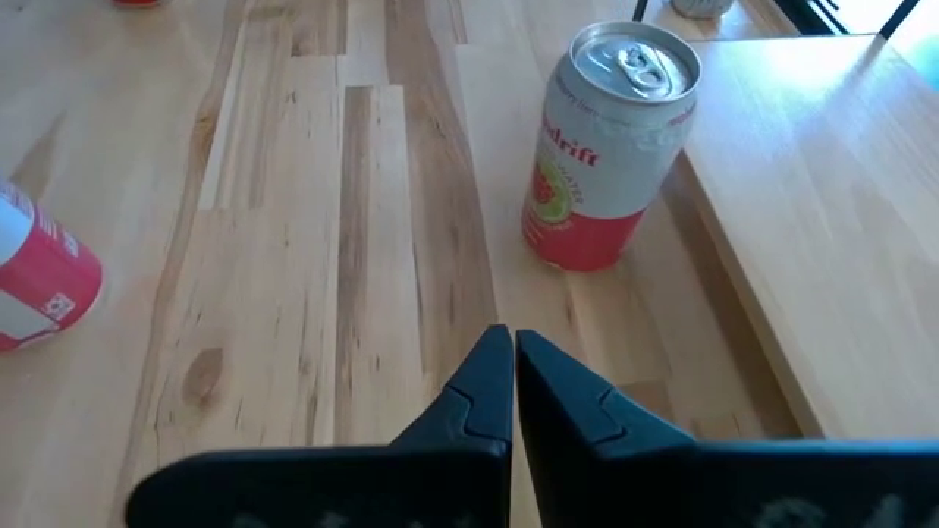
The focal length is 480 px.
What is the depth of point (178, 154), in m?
0.317
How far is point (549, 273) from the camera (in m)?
0.283
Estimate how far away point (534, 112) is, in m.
0.358
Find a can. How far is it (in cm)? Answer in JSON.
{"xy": [621, 96], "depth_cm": 18.3}
